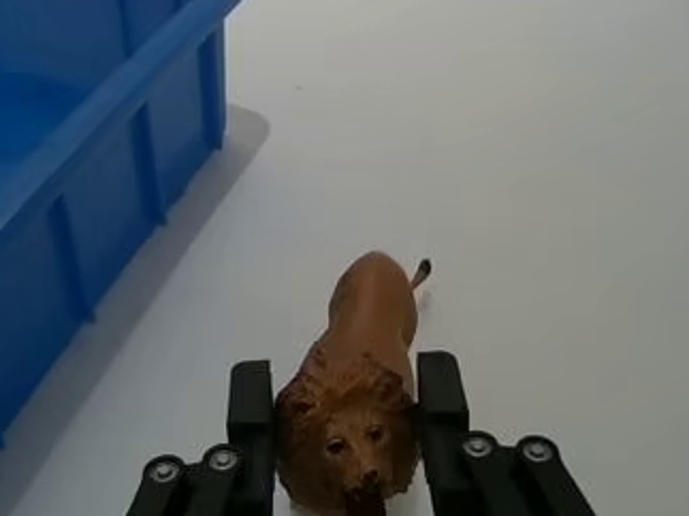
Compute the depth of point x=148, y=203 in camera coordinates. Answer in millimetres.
~276 millimetres.

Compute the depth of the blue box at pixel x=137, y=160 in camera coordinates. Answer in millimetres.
~255 millimetres.

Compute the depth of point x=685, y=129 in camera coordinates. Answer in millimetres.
~350 millimetres.

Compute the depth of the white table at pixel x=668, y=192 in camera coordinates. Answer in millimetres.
~323 millimetres.

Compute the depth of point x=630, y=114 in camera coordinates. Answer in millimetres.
~355 millimetres.

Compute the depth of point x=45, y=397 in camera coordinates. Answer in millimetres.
~241 millimetres.

